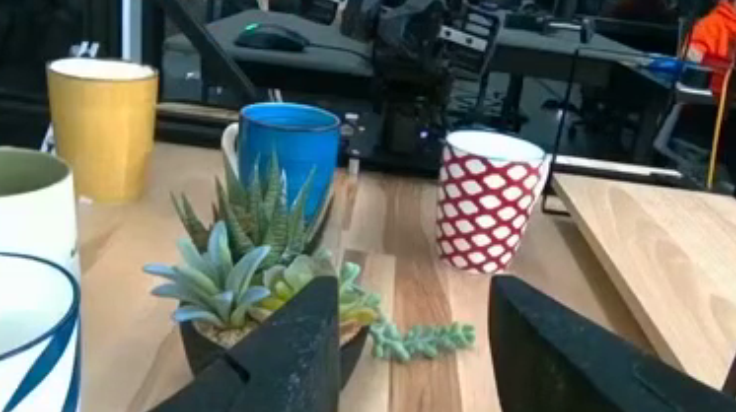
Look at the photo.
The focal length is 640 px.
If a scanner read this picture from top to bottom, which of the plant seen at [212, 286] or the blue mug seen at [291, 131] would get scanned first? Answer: The blue mug.
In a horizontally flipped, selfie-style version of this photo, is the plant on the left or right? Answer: Right.
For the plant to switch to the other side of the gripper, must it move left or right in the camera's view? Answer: Right.
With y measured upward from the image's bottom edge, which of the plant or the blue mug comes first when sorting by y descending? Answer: The blue mug.
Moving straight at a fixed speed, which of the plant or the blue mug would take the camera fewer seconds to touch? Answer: The plant.
